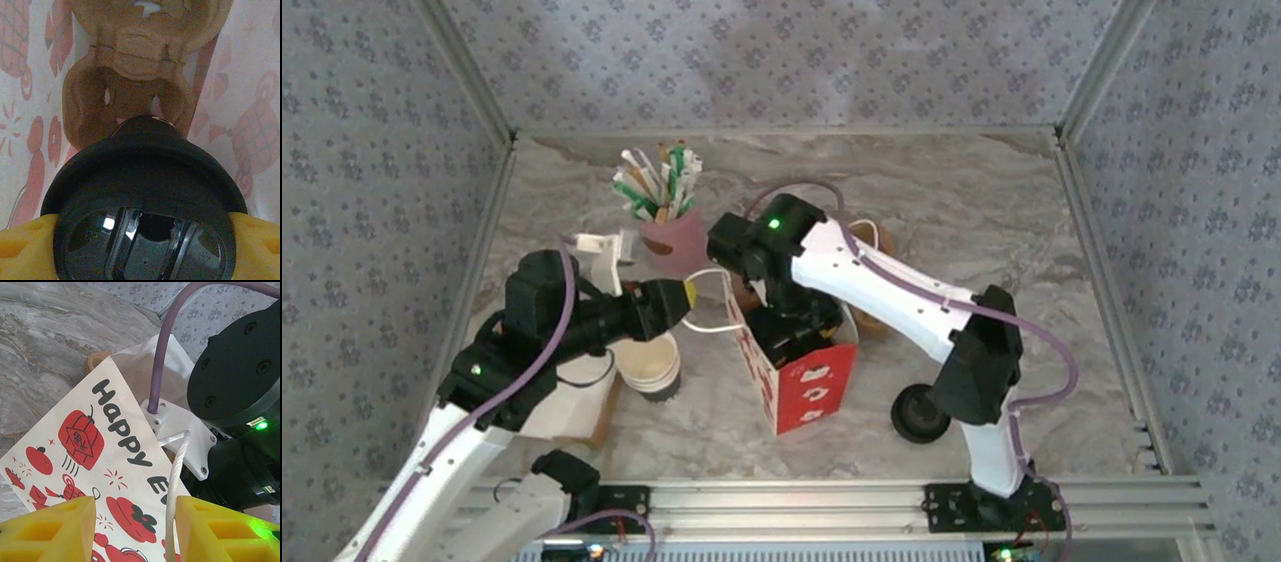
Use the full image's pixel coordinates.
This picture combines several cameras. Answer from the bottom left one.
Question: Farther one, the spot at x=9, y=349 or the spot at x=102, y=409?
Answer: spot at x=9, y=349

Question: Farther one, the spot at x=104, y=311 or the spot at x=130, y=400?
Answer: spot at x=104, y=311

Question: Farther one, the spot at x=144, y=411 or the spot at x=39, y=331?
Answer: spot at x=39, y=331

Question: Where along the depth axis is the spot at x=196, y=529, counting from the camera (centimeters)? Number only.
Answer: 6.5

